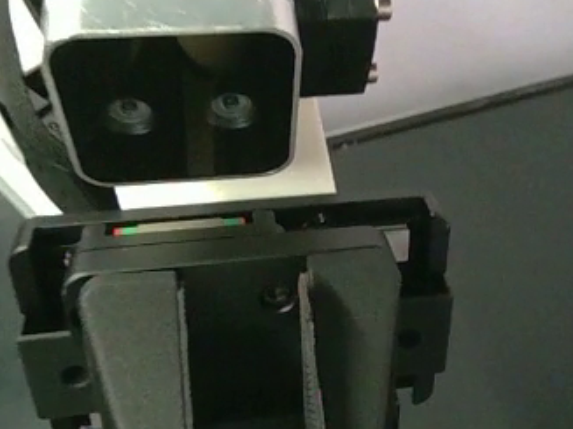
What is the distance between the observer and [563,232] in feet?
1.98

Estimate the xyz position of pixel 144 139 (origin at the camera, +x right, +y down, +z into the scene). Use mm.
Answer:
(-27, -15, 151)

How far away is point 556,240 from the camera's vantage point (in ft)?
1.96

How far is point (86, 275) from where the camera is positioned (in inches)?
6.12

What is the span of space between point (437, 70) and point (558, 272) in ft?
0.85

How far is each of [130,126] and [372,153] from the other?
1.882 ft

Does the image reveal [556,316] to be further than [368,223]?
Yes

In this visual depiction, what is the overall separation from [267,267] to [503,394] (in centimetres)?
41.2

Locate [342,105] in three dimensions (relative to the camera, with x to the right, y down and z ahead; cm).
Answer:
(5.7, -10.8, 75.0)

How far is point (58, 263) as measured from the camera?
17.1 cm

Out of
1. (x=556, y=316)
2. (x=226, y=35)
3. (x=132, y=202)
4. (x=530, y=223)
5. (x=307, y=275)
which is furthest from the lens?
(x=530, y=223)

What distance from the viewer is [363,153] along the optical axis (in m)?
0.71

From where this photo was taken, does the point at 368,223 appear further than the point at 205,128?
Yes

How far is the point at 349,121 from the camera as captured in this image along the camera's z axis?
0.76 m

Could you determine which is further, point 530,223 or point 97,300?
point 530,223

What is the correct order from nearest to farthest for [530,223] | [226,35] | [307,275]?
[226,35] → [307,275] → [530,223]

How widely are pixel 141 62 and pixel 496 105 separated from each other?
0.63 m

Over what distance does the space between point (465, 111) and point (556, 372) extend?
0.953ft

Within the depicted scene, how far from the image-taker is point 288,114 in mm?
151

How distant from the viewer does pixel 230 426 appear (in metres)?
0.17

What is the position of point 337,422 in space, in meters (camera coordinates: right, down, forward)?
(0.010, 0.039, 0.141)

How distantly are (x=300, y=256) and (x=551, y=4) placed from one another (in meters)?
0.65

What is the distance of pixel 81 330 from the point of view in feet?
0.51
